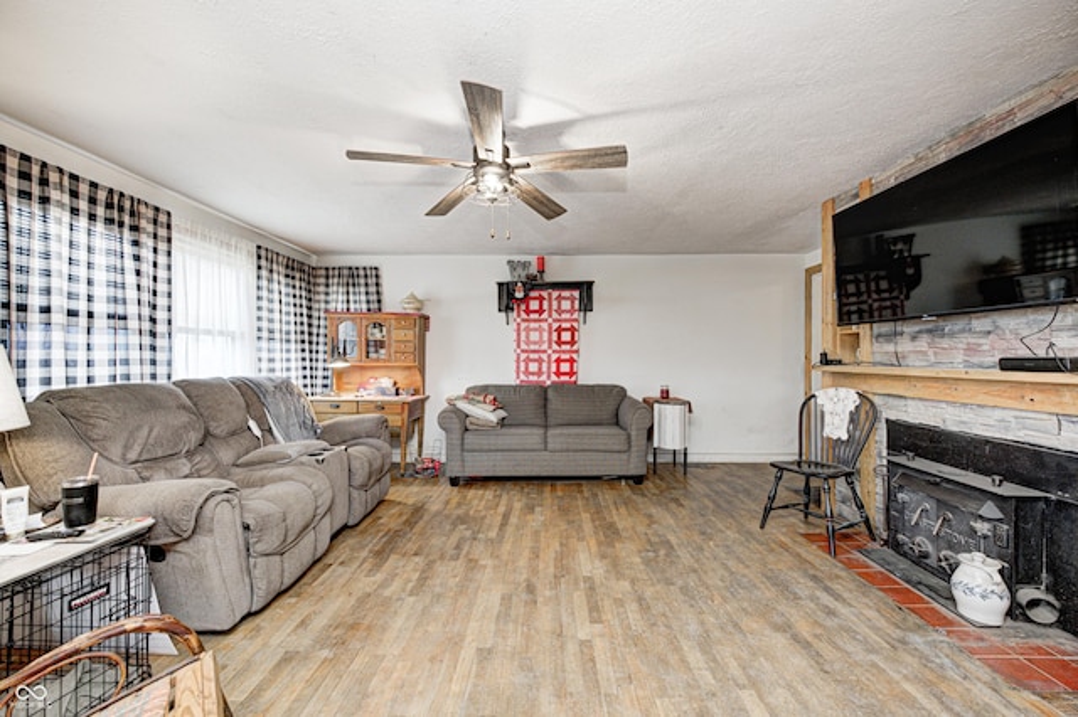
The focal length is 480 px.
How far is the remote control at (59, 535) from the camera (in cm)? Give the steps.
Edge pixels: (25, 536), (85, 531)
True size across the line of sight ≈ 20.1 cm
Size in pixels = √((85 − 25)² + (536 − 531)²) = 60 px
Depth = focal length × true size ÷ size in pixels = 480 × 20.1 ÷ 60 = 160.8 cm
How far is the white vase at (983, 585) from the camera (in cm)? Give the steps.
Edge pixels: (979, 552), (979, 626)
True size across the line of sight ≈ 32.7 cm
Size in pixels = 626 − 552 = 74 px
Depth = focal length × true size ÷ size in pixels = 480 × 32.7 ÷ 74 = 212.1 cm
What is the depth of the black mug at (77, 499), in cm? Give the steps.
Edge pixels: (79, 476), (79, 527)
True size across the line of sight ≈ 18.0 cm
Size in pixels = 527 − 476 = 51 px
Depth = focal length × true size ÷ size in pixels = 480 × 18.0 ÷ 51 = 169.4 cm
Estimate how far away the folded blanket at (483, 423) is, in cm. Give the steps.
Edge pixels: (465, 423), (501, 423)
True size across the line of sight ≈ 34.6 cm
Size in pixels = 501 − 465 = 36 px
Depth = focal length × true size ÷ size in pixels = 480 × 34.6 ÷ 36 = 461.3 cm
